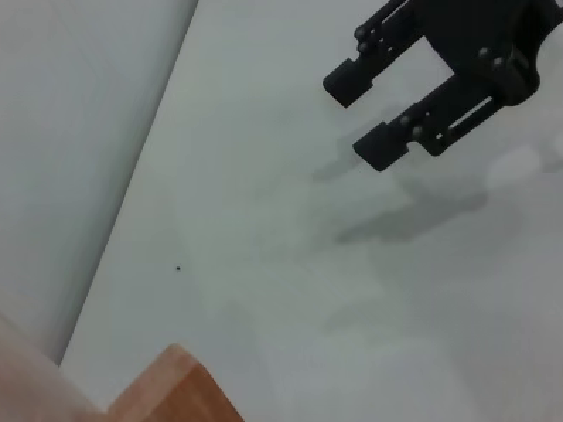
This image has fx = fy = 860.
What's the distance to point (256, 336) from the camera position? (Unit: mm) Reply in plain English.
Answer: The range from the camera to point (256, 336) is 447 mm.
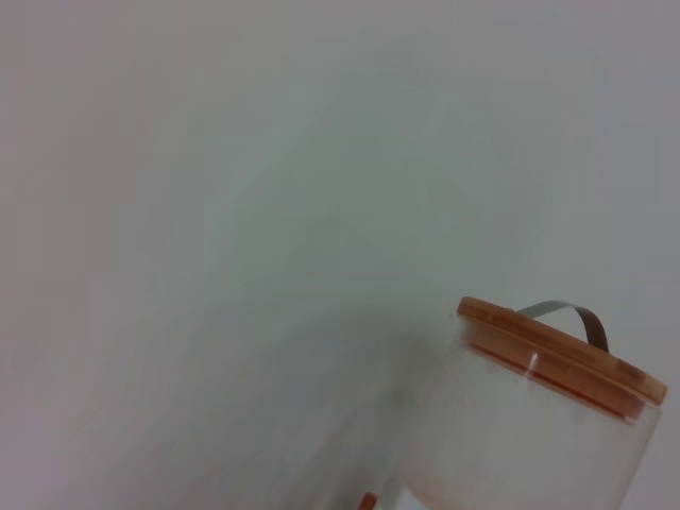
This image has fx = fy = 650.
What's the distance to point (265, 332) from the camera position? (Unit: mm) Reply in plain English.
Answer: The range from the camera to point (265, 332) is 457 mm.
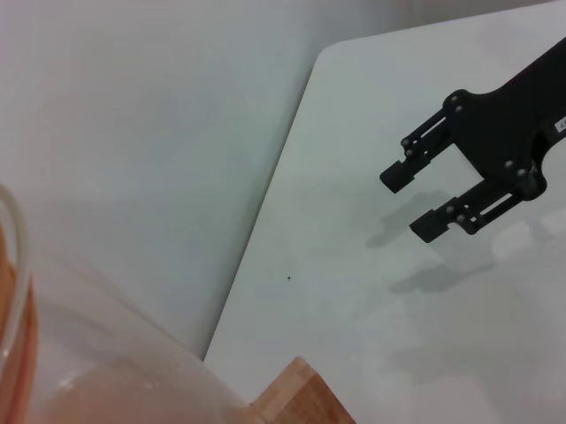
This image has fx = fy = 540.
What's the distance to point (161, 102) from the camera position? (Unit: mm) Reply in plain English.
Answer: The range from the camera to point (161, 102) is 439 mm.
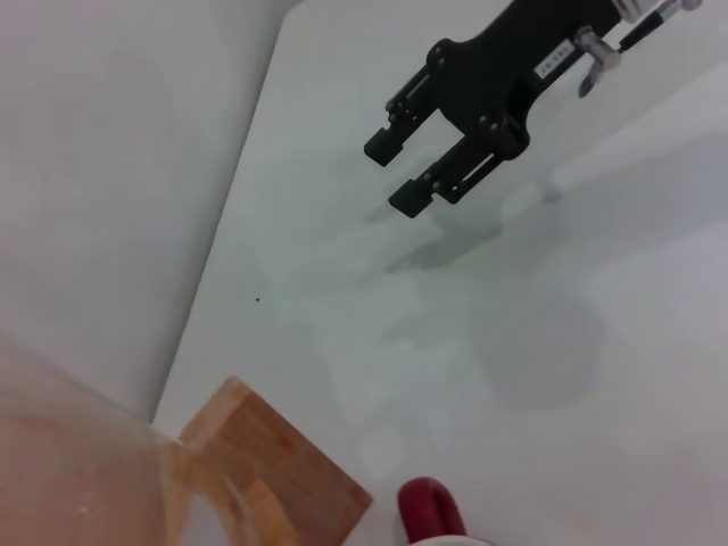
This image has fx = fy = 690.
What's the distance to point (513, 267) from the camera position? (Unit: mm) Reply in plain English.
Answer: The range from the camera to point (513, 267) is 433 mm.
